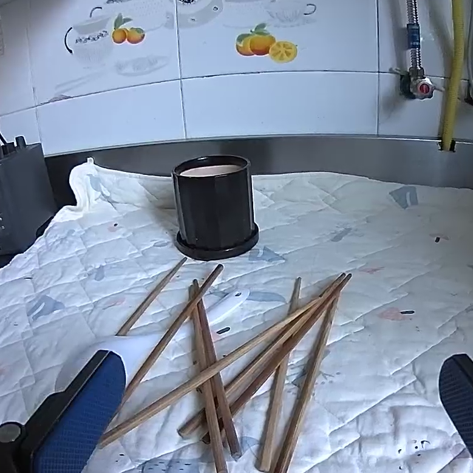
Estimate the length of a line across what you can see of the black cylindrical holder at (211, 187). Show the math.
Physical span ~ 9.6 cm
Opposite edges: (177, 213), (252, 202)
Apparent span = sqrt((252 - 177)**2 + (213 - 202)**2) = 76 px
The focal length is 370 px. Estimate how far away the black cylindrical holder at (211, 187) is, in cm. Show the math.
Depth = focal length * physical span / apparent span = 370 * 9.6 / 76 = 46.7 cm
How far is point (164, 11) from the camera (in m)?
0.512
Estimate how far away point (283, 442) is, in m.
0.229
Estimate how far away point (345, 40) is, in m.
0.523
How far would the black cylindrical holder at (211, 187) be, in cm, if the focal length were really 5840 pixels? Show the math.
Depth = focal length * physical span / apparent span = 5840 * 9.6 / 76 = 737.7 cm
